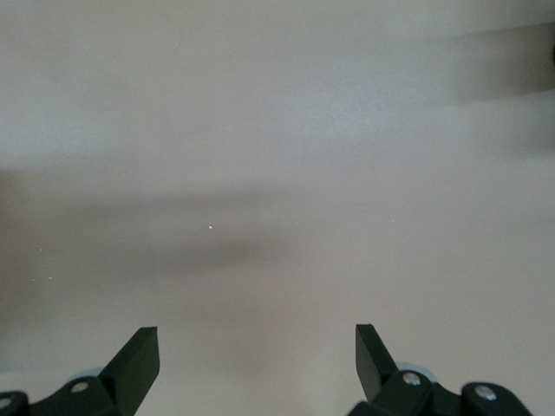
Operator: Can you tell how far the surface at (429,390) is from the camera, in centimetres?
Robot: 9.9 cm.
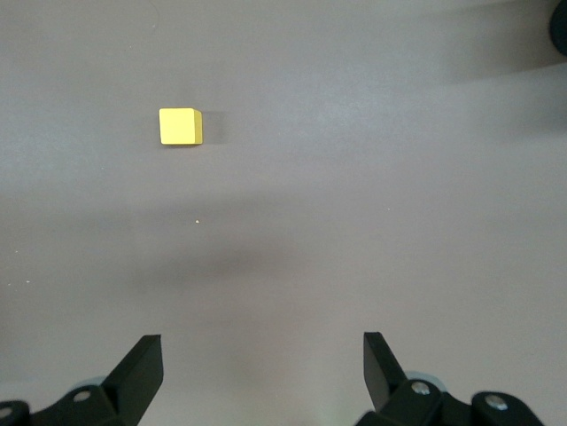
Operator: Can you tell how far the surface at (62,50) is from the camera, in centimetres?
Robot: 51.7 cm.
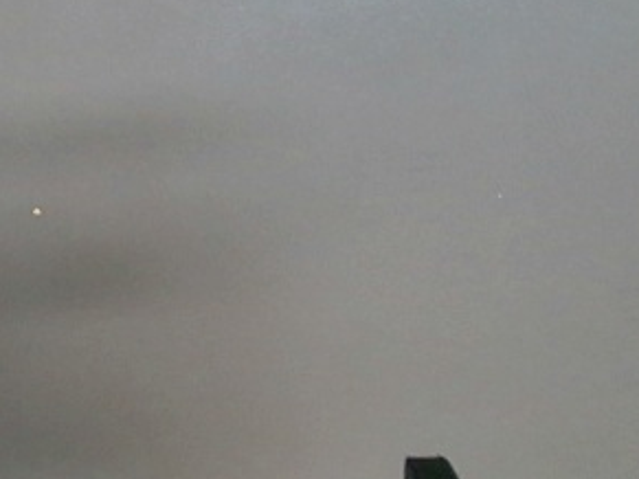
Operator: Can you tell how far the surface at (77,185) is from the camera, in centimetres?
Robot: 56.5 cm.
